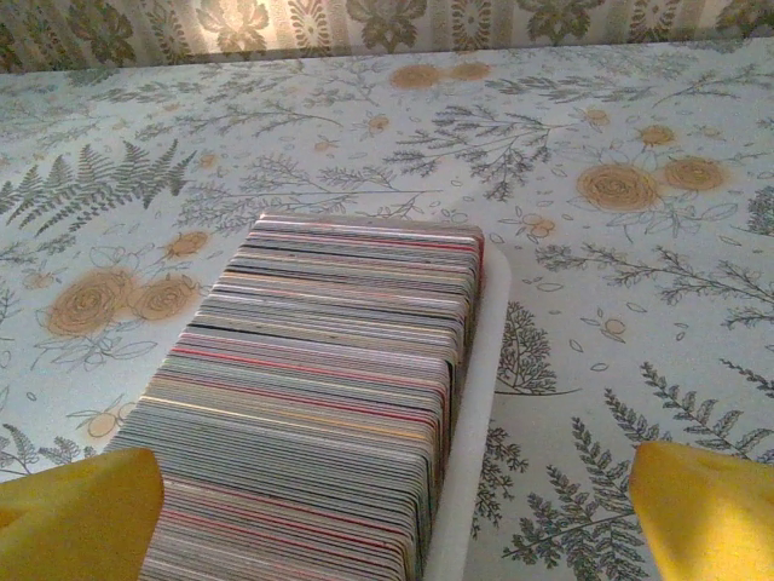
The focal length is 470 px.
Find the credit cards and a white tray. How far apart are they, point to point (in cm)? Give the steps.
Credit cards: pixel (327, 387), depth ≈ 12.8 cm
White tray: pixel (478, 400), depth ≈ 13.6 cm
Offset in the image plane ≈ 4.3 cm
Depth offset = 13.6 - 12.8 = 0.8 cm
Total distance = √(offset in the image plane² + depth offset²) = √(4.3² + 0.8²) = 4.4 cm
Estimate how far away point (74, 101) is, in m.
0.40
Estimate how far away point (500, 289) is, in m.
0.16
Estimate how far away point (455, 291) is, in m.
0.14
